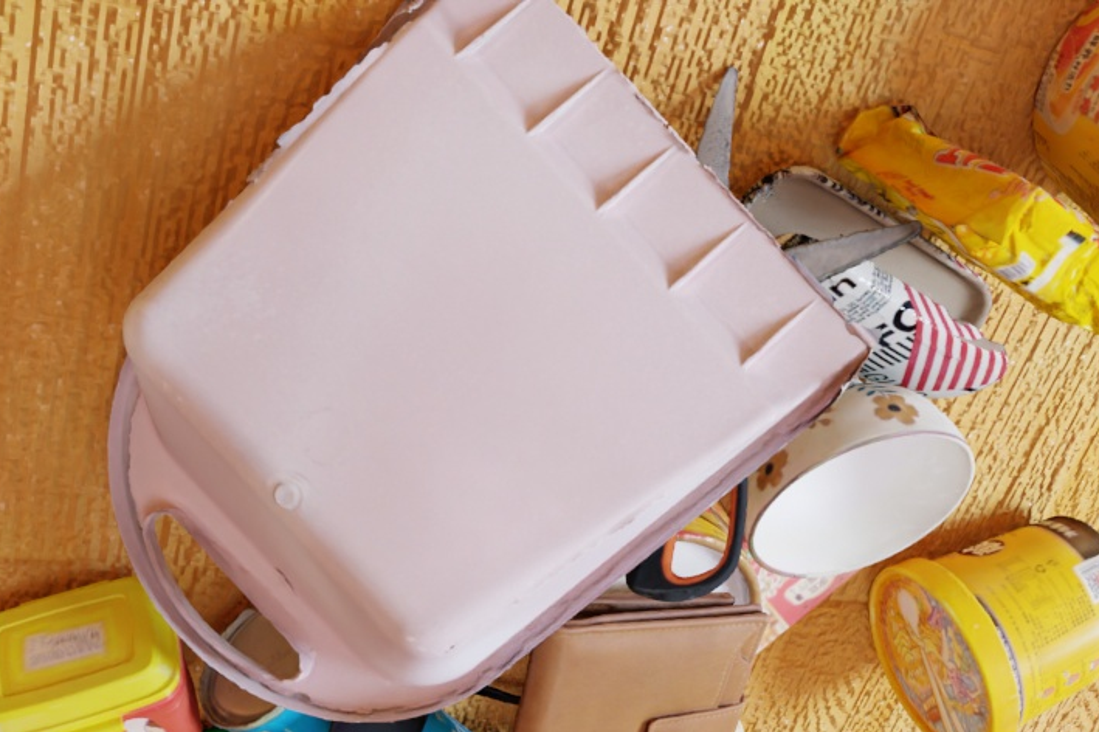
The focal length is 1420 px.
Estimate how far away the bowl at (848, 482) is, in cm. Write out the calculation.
Edges: (750, 479), (973, 479)
True size ≈ 10.7 cm
Apparent size = 973 − 750 = 223 px
Distance = focal length × true size / apparent size = 1420 × 10.7 / 223 = 68.1 cm
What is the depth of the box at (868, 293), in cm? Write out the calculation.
Edges: (808, 167), (949, 398)
True size ≈ 12.8 cm
Apparent size = √((949 − 808)² + (398 − 167)²) = 271 px
Distance = focal length × true size / apparent size = 1420 × 12.8 / 271 = 67.1 cm
